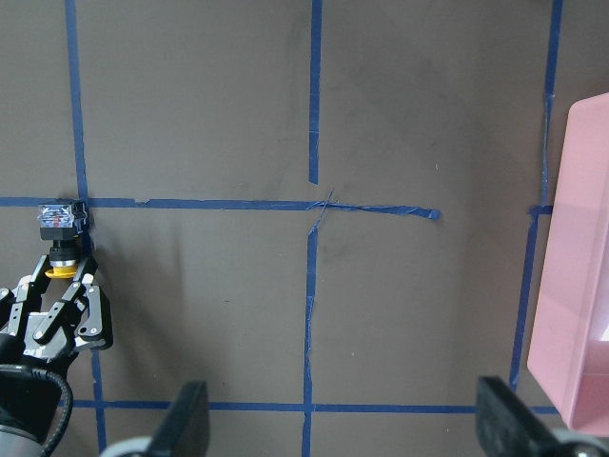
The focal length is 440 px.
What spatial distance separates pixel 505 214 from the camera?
1.536ft

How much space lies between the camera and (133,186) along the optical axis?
463 mm

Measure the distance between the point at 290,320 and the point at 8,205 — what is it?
32.7 cm

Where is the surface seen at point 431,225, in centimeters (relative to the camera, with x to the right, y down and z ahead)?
(13.4, -0.5, 47.1)

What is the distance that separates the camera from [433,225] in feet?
1.54

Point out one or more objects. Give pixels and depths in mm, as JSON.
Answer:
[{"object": "button", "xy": [60, 236], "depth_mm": 443}]

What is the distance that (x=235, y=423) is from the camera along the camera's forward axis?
0.52m

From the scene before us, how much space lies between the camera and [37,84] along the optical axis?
0.44 m

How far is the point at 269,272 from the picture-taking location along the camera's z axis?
1.579ft

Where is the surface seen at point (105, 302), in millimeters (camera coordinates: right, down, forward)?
(-195, 70, 428)

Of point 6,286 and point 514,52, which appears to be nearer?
point 514,52

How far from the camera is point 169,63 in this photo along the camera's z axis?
440mm

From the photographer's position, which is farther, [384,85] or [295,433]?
[295,433]

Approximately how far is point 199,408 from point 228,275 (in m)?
0.35

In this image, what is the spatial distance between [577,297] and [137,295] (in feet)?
1.46

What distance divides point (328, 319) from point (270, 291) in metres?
0.07

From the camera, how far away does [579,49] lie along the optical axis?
0.44m
